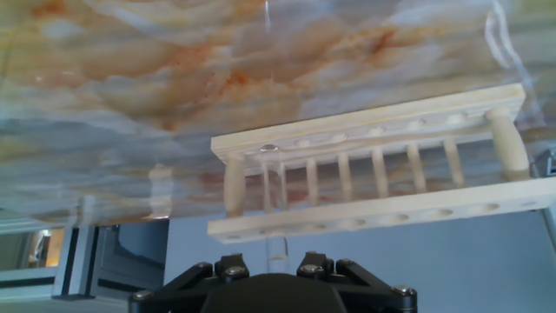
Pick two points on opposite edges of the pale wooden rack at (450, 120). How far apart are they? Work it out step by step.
Actual span ≈ 21.3 cm
Opposite edges: (224, 186), (524, 146)
Span in the image = √((524 - 224)² + (186 - 146)²) = 303 px
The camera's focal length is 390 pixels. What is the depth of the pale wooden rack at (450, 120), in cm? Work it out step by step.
Distance = focal length × actual span / span in the image = 390 × 21.3 / 303 = 27.4 cm
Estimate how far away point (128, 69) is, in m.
0.238
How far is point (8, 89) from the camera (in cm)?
25.0
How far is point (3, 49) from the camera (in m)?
0.217
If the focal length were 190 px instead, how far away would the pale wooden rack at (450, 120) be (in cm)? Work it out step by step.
Distance = focal length × actual span / span in the image = 190 × 21.3 / 303 = 13.4 cm
